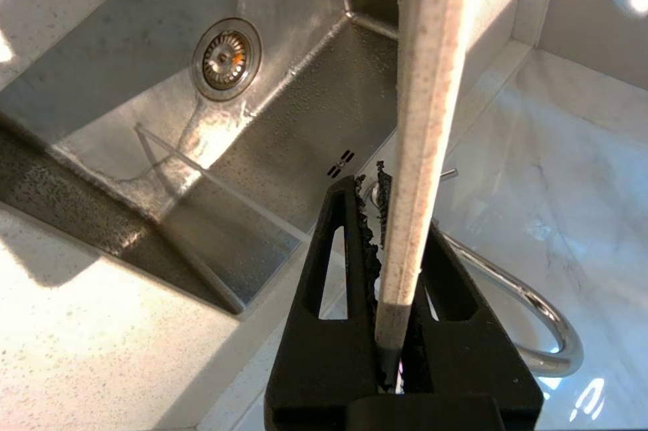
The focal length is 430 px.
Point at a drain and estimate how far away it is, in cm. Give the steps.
Location: (226, 59)
Edges: (221, 100), (231, 18)
Apparent span = √((231 - 221)² + (100 - 18)²) = 83 px
Real span ≈ 10.9 cm
Depth = focal length · real span / apparent span = 430 · 10.9 / 83 = 56.5 cm
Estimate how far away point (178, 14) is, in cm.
49.2
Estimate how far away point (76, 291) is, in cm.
31.0
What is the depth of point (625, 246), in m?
0.59
